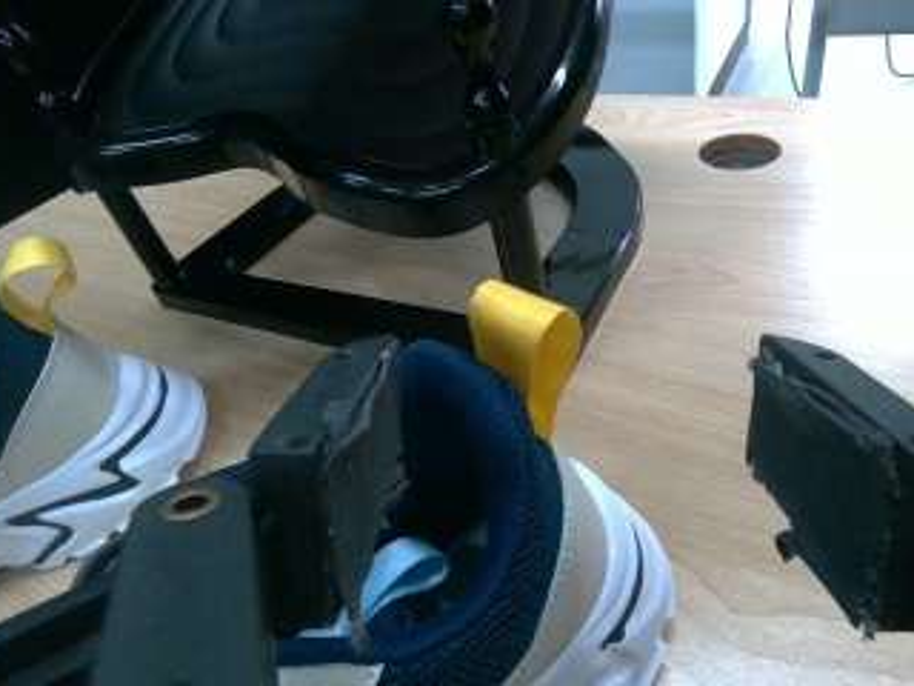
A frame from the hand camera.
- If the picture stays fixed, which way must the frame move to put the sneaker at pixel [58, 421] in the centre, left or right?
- Left
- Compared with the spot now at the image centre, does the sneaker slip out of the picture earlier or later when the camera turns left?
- Later
